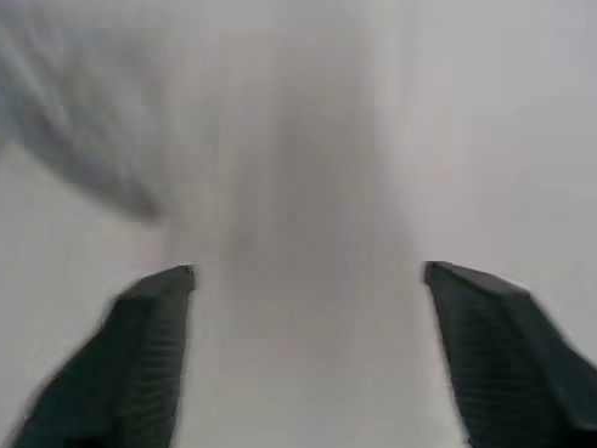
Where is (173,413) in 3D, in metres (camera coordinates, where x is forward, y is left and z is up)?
(0.078, 0.021, -0.032)

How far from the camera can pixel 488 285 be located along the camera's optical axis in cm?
7.9

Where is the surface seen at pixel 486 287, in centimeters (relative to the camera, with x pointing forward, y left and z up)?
(7.8, -3.1, -1.0)

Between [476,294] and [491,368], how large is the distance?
0.040ft

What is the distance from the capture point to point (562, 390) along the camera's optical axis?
0.06 meters

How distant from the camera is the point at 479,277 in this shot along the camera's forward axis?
86 millimetres

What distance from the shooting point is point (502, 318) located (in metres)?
0.07

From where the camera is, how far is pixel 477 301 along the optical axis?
78mm

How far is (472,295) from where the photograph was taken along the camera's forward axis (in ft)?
0.26

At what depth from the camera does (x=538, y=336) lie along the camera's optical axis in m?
0.07

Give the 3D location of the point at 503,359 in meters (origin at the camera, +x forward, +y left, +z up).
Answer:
(0.069, -0.030, -0.020)

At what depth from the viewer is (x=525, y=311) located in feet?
0.23

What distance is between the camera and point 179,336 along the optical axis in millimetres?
85
